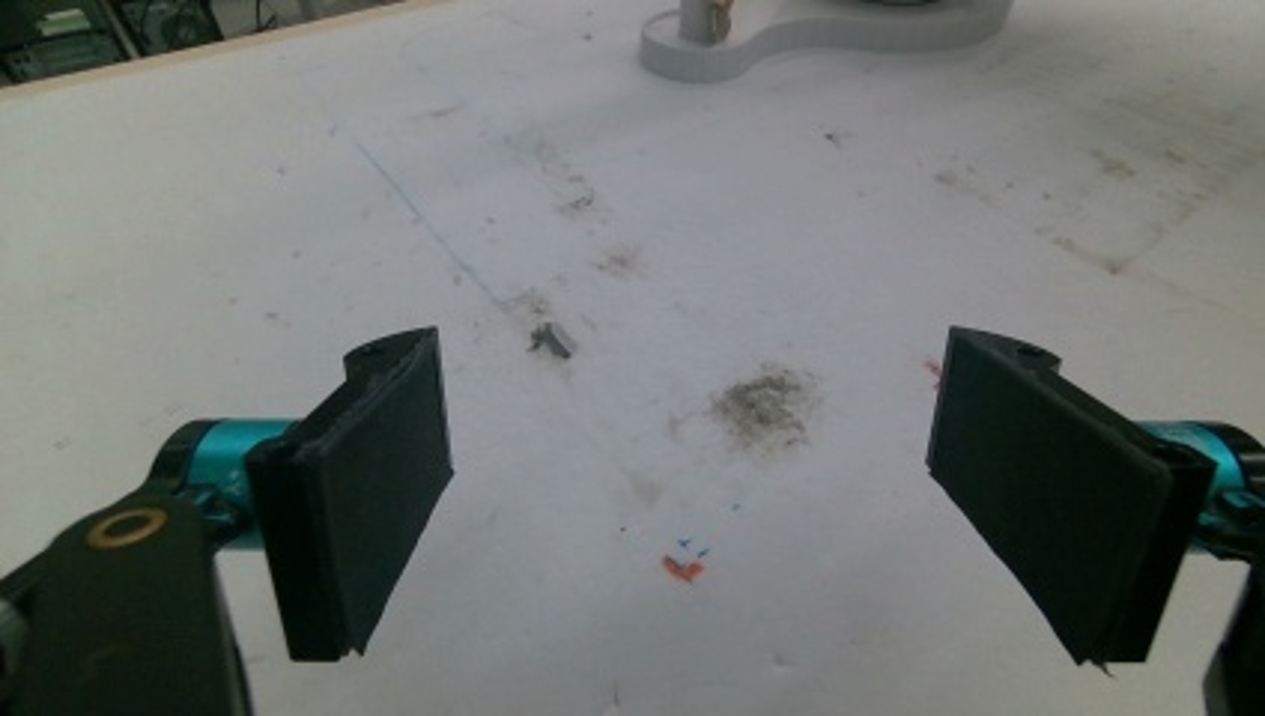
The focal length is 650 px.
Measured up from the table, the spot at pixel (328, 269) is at 0 centimetres.
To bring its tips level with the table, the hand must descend 5 centimetres.
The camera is 14 centimetres above the table.
